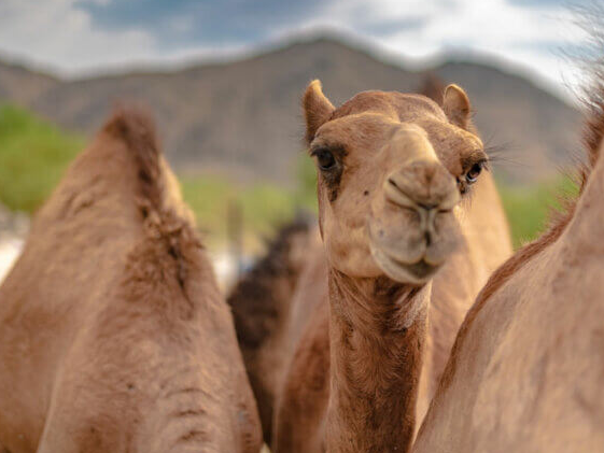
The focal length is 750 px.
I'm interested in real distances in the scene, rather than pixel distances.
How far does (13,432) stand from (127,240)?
3.98 ft

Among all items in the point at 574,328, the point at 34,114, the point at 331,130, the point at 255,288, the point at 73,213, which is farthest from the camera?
the point at 34,114

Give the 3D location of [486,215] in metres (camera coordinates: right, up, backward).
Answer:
(1.24, 0.07, -4.96)

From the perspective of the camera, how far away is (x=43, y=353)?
13.4 ft

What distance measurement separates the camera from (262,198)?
34.1m

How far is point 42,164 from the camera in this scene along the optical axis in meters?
25.5

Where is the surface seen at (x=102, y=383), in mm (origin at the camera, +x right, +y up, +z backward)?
(-869, -689, -3375)

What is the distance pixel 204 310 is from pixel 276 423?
90 centimetres

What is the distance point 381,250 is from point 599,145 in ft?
2.35

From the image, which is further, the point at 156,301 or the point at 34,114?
the point at 34,114

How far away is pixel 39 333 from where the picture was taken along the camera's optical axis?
4.17m

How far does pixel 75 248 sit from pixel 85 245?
0.26 ft

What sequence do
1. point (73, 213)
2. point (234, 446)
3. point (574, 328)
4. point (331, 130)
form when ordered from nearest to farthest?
1. point (574, 328)
2. point (331, 130)
3. point (234, 446)
4. point (73, 213)

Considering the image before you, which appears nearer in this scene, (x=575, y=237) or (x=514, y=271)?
(x=575, y=237)

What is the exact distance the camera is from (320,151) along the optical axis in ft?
7.97

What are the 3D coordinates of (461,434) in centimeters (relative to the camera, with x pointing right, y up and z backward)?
(45, -58, -207)

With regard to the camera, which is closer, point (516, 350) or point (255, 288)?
point (516, 350)

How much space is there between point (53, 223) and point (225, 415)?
204 centimetres

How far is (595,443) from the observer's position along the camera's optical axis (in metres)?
1.44

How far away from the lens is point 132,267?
3.75 meters

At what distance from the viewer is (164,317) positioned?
140 inches

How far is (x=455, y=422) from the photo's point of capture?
7.01 ft

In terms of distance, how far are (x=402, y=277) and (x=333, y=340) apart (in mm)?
782
